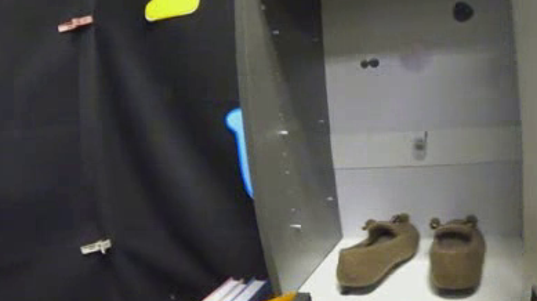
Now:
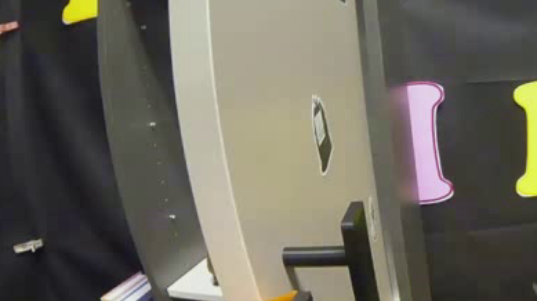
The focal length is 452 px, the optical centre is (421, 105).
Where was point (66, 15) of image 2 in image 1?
[150, 12]
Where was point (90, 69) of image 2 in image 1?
[176, 68]
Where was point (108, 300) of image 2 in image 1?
out of view
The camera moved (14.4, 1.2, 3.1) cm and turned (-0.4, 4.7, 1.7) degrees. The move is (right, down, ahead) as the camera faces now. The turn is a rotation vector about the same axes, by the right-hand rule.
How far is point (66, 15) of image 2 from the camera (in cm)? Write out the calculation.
Match in image 1: (150, 12)
Lens distortion: too large to triangulate
Estimated depth: about 90.0 cm
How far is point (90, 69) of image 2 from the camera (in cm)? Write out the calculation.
Match in image 1: (176, 68)
Lens distortion: too large to triangulate
Estimated depth: about 91.6 cm
